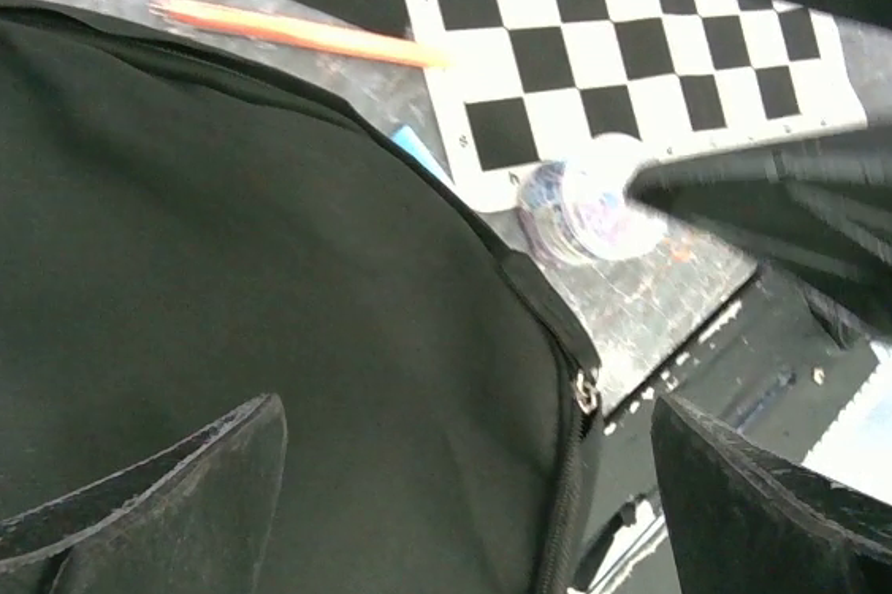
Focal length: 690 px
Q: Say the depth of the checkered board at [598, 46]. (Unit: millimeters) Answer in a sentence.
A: In this image, the depth of the checkered board at [598, 46] is roughly 393mm.
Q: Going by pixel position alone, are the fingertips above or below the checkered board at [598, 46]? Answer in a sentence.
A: In the image, the fingertips are below the checkered board at [598, 46].
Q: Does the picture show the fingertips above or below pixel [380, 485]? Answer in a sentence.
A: The fingertips appear above pixel [380, 485] in the picture.
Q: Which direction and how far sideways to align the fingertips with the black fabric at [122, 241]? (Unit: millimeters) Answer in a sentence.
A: Laterally, the black fabric at [122, 241] lies away from the gripper tips by 98mm to the left.
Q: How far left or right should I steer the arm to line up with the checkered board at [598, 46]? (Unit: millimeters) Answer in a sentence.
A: Relative to the jaws, the side-to-side position of the checkered board at [598, 46] is 74mm to the right.
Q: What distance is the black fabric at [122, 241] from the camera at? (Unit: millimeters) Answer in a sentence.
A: The camera is separated from the black fabric at [122, 241] by 193mm.
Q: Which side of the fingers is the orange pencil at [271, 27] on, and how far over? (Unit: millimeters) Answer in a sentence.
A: The side-to-side move that centers the gripper on the orange pencil at [271, 27] is 88mm to the left.
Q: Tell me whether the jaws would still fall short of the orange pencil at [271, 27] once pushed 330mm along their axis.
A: no
